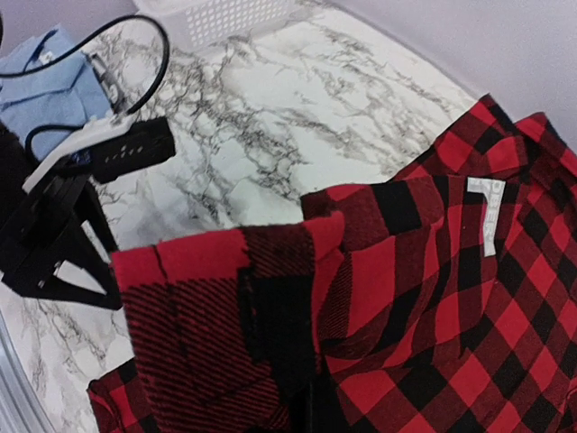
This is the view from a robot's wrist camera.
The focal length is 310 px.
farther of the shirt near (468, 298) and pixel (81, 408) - Pixel (81, 408).
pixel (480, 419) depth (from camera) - 220 mm.
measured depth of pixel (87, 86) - 320 mm.
